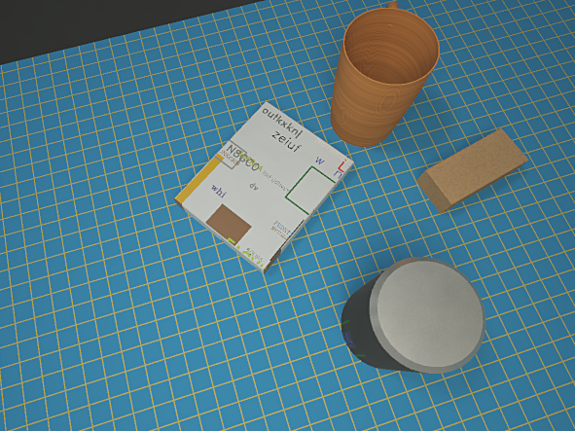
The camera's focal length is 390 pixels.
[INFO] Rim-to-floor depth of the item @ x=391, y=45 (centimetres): 10.0 centimetres
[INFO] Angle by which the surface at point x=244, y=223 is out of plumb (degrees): 90°
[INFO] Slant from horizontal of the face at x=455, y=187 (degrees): 0°
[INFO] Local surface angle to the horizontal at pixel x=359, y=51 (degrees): 88°
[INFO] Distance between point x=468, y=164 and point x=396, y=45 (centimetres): 13.0 centimetres
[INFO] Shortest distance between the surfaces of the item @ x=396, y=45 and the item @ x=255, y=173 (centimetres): 2.1 centimetres
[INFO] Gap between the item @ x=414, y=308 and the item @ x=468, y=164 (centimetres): 8.8 centimetres
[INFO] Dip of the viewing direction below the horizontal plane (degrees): 70°
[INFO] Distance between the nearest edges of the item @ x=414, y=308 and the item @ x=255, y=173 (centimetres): 7.4 centimetres
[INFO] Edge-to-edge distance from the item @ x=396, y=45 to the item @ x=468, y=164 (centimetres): 5.1 centimetres
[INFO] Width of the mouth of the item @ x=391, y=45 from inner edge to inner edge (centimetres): 7.5 centimetres
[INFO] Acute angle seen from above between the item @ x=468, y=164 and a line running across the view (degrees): 31°
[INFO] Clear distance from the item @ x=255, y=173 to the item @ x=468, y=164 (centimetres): 6.6 centimetres
